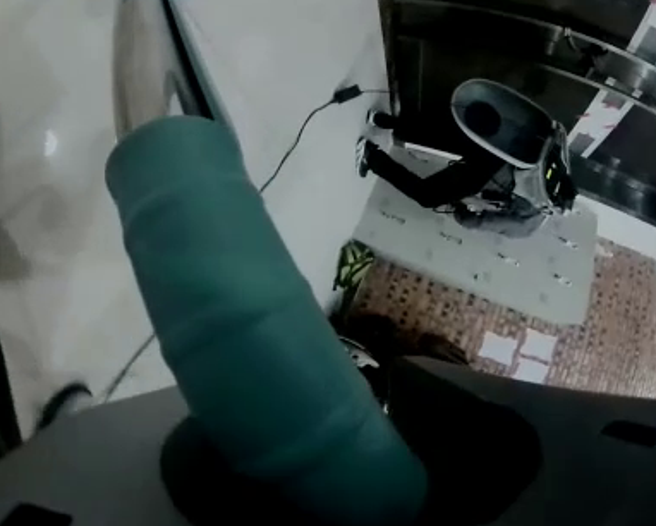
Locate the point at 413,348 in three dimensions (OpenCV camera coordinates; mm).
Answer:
(621, 647, 1857)

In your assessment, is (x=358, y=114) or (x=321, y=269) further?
(x=321, y=269)

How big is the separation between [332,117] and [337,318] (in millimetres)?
1634

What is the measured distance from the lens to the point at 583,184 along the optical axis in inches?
57.20

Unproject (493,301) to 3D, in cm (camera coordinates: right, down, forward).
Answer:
(137.2, 36.0, 193.3)

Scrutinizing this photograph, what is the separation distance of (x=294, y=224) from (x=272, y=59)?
674 mm

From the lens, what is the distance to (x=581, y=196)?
4.997 ft

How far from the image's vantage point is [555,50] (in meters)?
0.792

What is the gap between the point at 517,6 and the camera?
2.359 ft

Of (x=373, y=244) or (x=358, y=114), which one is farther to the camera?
(x=373, y=244)

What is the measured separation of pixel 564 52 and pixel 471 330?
2.097 m

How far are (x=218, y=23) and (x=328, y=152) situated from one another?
0.762m

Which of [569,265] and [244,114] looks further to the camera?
[569,265]

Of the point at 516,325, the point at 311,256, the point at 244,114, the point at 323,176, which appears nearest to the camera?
the point at 244,114

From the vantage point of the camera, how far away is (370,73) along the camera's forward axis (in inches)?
44.07

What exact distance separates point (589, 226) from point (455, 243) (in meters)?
1.228

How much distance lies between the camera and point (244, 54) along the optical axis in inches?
21.10

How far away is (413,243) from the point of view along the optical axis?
6.081 feet

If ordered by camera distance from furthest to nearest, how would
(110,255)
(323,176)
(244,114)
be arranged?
1. (323,176)
2. (244,114)
3. (110,255)

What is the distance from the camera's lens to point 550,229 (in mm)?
1607

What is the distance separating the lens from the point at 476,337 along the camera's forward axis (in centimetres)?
198.3

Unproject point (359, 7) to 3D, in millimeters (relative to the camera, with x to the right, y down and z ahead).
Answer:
(113, -1077, 782)

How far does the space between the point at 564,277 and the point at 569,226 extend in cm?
43.8
